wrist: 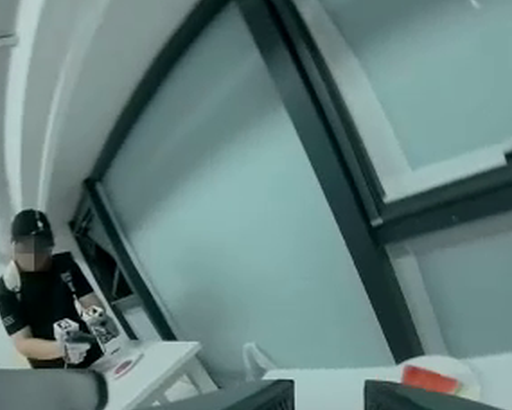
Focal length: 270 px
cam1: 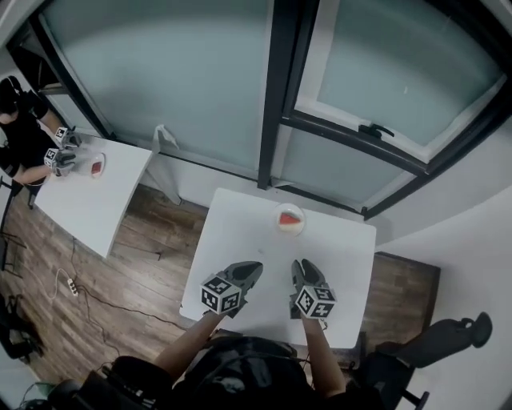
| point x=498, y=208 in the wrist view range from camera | 452 millimetres |
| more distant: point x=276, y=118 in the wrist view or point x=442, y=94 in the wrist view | point x=276, y=118 in the wrist view |
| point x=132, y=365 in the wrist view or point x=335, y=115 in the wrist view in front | point x=335, y=115 in the wrist view |
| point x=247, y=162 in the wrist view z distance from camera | 964 millimetres |
